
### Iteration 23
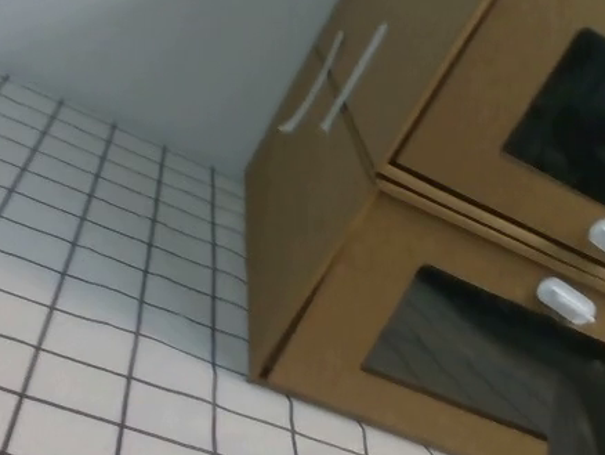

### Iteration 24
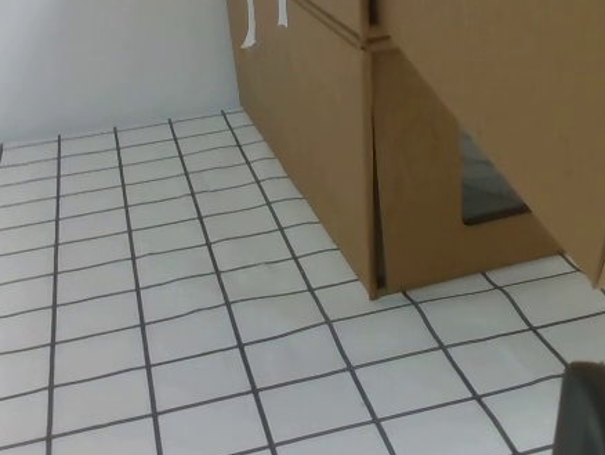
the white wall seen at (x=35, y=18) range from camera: 25.5 inches
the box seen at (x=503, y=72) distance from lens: 10.8 inches
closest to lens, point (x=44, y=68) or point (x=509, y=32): Point (x=509, y=32)
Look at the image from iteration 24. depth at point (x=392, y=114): 16.1 inches
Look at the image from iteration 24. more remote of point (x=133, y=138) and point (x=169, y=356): Point (x=133, y=138)
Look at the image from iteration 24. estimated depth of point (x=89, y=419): 15.0 inches
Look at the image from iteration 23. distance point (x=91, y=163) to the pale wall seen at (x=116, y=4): 5.3 inches
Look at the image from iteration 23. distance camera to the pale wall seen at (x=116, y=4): 26.1 inches
